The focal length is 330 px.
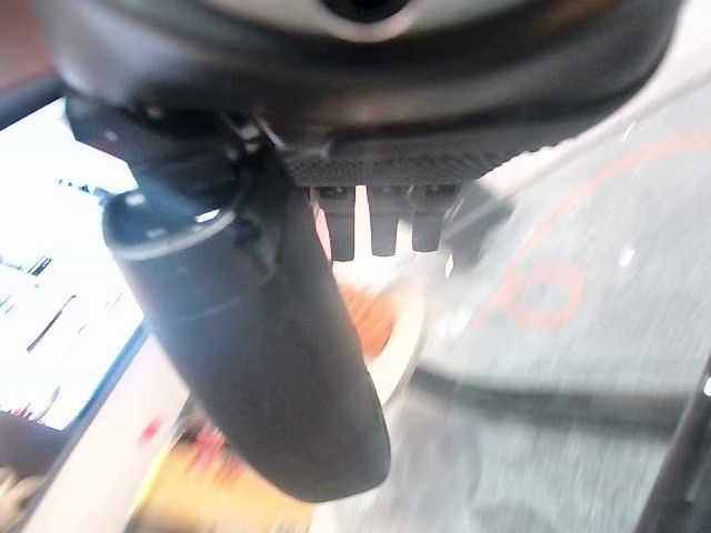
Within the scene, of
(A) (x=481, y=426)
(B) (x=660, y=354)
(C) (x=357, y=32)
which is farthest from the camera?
(A) (x=481, y=426)

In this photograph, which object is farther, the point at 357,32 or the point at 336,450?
the point at 336,450

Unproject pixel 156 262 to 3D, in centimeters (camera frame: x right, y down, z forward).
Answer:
(-3.1, -0.2, 5.2)

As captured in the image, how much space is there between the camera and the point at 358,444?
8.5 cm

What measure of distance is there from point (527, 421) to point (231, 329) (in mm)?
252

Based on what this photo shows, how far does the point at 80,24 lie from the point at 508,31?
5.4cm

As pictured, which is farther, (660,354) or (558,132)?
(660,354)

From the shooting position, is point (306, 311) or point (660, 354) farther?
point (660, 354)

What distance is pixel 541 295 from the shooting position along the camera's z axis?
0.280m

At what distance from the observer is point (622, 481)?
0.575ft

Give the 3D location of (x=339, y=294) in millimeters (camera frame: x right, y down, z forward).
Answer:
(-3, 4, 76)

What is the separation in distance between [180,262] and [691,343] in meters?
0.247

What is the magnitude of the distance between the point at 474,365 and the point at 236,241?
0.983 ft

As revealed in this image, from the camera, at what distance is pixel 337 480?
8.7 centimetres

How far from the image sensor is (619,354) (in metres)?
0.208

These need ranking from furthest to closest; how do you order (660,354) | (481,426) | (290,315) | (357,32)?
(481,426)
(660,354)
(290,315)
(357,32)

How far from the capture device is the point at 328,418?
76 millimetres

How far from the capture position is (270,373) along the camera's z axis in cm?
6.6

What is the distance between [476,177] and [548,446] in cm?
22.2

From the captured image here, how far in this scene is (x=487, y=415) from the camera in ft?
0.897

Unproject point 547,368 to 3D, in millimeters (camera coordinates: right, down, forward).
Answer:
(142, 66, 246)

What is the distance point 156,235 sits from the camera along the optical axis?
0.052m

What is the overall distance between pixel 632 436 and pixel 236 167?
238 mm
